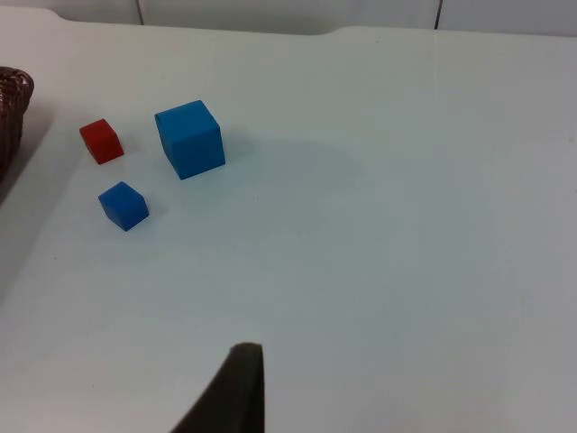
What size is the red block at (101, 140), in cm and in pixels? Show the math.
Actual span: about 3.9 cm
Opposite edges: (92, 123), (110, 158)
Span in the image = sqrt((110 - 92)^2 + (158 - 123)^2) = 39 px
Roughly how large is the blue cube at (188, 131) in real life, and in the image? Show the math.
Actual span: about 6.7 cm
Opposite edges: (180, 105), (202, 171)
Span in the image = sqrt((202 - 180)^2 + (171 - 105)^2) = 70 px
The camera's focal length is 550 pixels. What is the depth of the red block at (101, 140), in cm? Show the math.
Distance = focal length * actual span / span in the image = 550 * 3.9 / 39 = 55.0 cm
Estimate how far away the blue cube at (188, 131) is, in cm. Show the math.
Distance = focal length * actual span / span in the image = 550 * 6.7 / 70 = 52.6 cm
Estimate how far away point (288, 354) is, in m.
0.422
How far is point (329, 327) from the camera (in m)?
0.437
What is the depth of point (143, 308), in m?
0.452
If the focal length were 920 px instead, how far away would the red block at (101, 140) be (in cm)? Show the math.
Distance = focal length * actual span / span in the image = 920 * 3.9 / 39 = 92.0 cm
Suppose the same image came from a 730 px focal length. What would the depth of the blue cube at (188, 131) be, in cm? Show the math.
Distance = focal length * actual span / span in the image = 730 * 6.7 / 70 = 69.9 cm
